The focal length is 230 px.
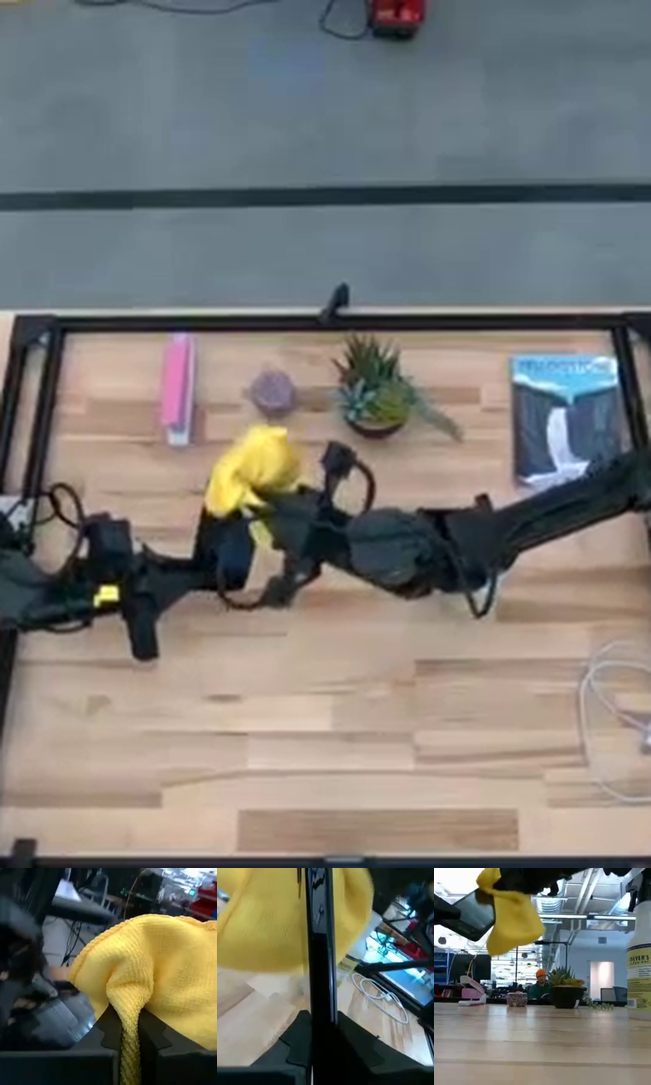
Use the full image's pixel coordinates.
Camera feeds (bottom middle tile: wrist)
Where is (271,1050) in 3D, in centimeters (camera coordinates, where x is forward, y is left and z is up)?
(6.6, 1.6, -2.3)

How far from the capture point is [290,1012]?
0.398m

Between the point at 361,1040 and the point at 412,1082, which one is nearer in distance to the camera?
the point at 412,1082

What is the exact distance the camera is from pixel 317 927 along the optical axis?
0.088m

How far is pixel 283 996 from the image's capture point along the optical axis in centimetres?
42.1

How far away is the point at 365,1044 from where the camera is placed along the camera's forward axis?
0.072 m

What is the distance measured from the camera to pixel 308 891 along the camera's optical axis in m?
0.087

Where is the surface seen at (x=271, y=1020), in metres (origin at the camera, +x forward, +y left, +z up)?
(0.349, 0.085, -0.069)

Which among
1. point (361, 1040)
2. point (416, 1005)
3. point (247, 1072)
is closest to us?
point (247, 1072)

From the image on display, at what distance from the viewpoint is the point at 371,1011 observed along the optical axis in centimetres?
61.8

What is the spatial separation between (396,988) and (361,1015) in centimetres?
36.7

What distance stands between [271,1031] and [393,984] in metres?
0.640

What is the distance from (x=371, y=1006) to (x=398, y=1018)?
4.76 inches

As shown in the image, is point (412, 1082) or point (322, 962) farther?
point (322, 962)

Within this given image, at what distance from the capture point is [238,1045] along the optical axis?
10.83 inches

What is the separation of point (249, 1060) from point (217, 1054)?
0.039 meters

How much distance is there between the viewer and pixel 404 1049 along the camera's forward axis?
1.796 ft

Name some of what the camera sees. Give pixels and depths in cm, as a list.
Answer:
- phone (317,961): 8.8 cm
